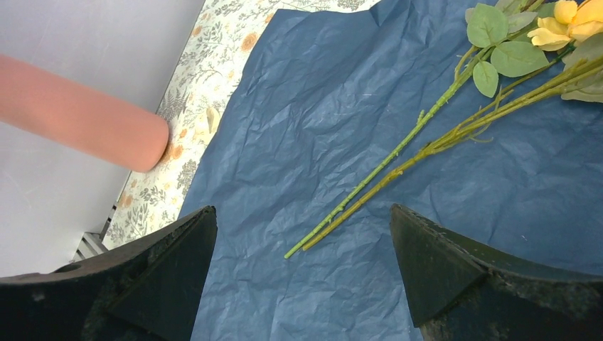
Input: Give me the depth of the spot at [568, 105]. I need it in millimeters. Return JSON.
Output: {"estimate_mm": 239}
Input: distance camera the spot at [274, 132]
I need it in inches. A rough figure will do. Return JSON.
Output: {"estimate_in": 17}
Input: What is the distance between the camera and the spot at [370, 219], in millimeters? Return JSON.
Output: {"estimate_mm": 303}
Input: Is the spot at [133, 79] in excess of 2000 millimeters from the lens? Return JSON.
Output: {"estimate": false}
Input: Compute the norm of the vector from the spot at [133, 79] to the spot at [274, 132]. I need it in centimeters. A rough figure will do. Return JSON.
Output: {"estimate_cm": 49}
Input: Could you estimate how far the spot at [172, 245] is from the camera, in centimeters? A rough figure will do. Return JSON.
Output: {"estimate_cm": 10}
